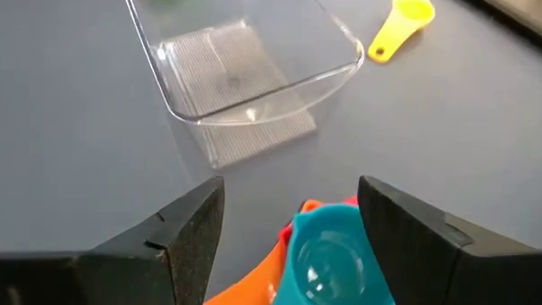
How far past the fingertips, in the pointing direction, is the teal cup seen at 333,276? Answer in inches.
Around 2.0 in
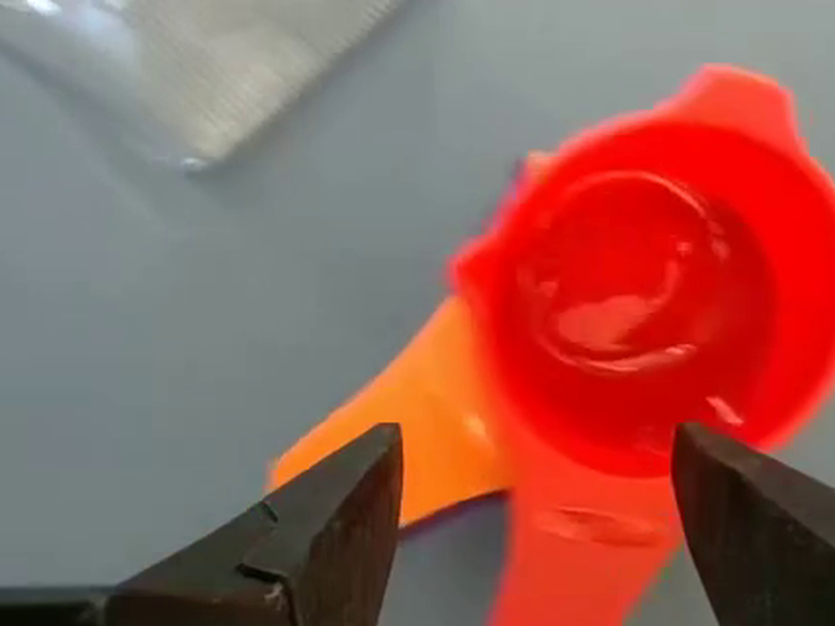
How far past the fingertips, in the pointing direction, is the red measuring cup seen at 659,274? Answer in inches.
Around 2.6 in
